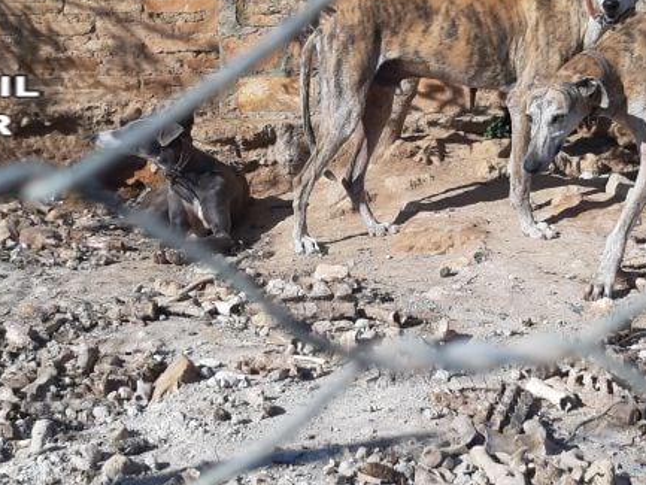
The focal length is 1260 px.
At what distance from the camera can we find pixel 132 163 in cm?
833

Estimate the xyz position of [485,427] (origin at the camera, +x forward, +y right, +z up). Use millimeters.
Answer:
(4104, 530, -603)

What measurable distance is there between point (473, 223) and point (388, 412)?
2574 mm

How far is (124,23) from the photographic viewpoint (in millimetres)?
8237

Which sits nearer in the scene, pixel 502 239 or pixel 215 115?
pixel 502 239

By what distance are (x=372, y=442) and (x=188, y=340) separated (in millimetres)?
1292

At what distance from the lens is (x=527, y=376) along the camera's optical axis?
4537 mm

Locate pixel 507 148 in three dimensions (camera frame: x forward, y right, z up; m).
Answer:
(7.64, 1.12, 0.57)

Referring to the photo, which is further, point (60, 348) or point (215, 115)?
point (215, 115)

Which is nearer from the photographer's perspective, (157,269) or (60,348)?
(60,348)

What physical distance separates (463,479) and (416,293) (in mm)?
1926

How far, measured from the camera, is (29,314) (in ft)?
18.0

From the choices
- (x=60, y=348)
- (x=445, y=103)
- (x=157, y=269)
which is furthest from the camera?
(x=445, y=103)

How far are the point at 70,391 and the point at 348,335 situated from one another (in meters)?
1.16

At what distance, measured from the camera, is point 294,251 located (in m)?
6.72

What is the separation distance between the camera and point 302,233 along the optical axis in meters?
6.77

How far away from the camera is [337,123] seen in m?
6.79

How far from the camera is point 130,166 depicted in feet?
27.4

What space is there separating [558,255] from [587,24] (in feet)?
4.65

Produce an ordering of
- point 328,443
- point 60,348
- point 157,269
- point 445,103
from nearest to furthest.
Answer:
point 328,443 → point 60,348 → point 157,269 → point 445,103

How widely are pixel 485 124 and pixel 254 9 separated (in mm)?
1592

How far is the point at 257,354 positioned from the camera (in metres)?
4.88

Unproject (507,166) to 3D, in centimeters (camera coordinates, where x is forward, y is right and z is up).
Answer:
(758, 111, 46)
